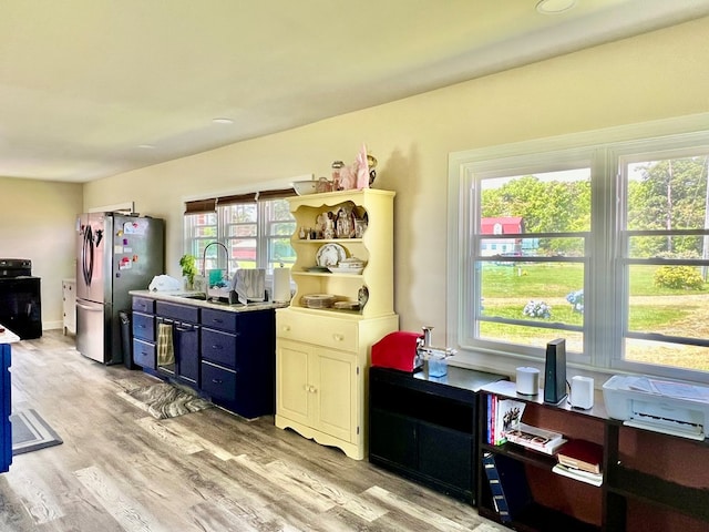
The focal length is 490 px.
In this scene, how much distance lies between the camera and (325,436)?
337cm

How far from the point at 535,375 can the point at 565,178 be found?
1083 millimetres

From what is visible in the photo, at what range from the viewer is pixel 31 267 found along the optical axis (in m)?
7.47

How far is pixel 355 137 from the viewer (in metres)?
3.73

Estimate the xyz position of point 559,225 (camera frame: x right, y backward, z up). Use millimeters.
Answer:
(1140, -2746, 224)

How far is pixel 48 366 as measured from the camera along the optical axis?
5.52 metres

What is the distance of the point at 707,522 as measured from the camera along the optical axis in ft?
6.38

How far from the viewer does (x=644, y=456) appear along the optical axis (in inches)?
92.0

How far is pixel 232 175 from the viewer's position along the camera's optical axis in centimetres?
497

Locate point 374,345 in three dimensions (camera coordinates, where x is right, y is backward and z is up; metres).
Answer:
(0.13, -3.15, -0.50)

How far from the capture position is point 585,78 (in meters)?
2.56

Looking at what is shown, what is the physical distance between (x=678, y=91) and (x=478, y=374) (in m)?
1.76

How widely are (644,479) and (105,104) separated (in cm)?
395

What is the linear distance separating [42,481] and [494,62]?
3.49 m

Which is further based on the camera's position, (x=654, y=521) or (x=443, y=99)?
(x=443, y=99)

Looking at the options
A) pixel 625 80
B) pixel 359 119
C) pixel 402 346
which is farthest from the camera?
pixel 359 119

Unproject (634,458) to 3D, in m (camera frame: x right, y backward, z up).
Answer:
(1.33, -2.36, -0.92)

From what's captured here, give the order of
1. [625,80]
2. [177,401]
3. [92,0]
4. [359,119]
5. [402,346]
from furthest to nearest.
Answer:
[177,401] → [359,119] → [402,346] → [625,80] → [92,0]

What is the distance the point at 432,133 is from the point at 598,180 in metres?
1.10

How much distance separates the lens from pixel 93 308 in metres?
5.77

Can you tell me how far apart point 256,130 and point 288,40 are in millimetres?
1968

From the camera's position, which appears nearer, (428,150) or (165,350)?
(428,150)
